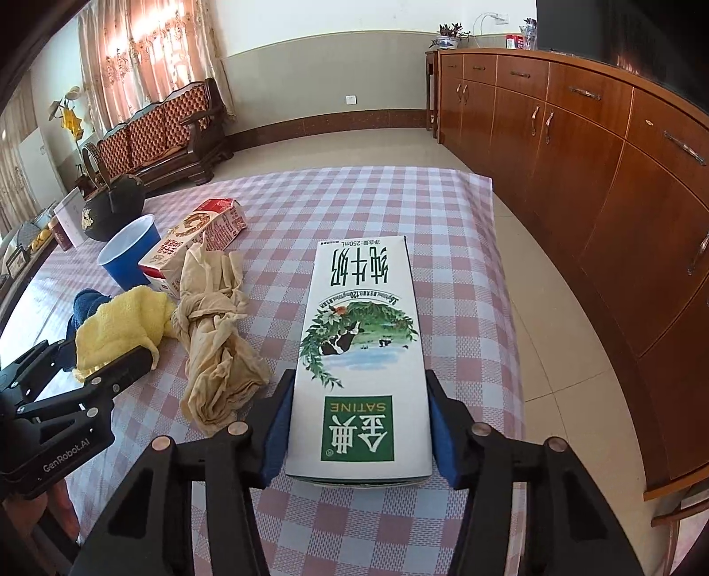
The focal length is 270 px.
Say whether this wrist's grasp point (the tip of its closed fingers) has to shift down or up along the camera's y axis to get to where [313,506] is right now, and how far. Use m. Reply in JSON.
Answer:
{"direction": "down", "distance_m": 0.057}

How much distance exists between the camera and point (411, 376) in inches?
4.00

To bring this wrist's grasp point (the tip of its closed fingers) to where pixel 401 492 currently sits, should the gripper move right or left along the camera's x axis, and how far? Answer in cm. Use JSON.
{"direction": "right", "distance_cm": 1.9}

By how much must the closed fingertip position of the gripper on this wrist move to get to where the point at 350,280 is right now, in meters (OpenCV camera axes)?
(-0.004, -0.049, 0.008)

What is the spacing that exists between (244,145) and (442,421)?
2.778 metres

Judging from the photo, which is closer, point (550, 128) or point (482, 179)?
point (482, 179)

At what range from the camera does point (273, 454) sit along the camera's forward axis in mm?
74

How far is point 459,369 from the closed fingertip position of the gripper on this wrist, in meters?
0.056

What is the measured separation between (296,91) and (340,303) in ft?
8.259

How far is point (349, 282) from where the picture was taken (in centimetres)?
13.6

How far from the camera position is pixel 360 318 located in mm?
121

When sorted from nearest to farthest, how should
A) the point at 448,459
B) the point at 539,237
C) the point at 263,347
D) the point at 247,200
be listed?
the point at 448,459, the point at 263,347, the point at 247,200, the point at 539,237

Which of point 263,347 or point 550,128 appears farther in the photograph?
point 550,128

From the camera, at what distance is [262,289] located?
0.197 meters

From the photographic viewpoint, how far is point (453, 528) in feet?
0.281

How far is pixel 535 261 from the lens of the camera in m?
0.843

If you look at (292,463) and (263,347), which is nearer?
(292,463)

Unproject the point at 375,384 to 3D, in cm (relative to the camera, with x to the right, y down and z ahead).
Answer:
(0.7, 3.0, 10.1)

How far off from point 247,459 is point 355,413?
0.140 feet

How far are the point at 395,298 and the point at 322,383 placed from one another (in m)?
0.052

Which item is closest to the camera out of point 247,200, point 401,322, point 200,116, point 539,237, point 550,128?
point 401,322

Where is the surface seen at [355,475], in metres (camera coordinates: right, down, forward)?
(-0.001, 0.058, 0.080)

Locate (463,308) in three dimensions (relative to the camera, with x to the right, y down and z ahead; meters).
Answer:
(0.068, 0.002, 0.167)

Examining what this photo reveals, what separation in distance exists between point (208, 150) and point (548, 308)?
93.38 inches

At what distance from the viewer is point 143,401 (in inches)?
5.50

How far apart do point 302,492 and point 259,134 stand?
2706 mm

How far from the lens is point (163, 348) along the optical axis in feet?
0.555
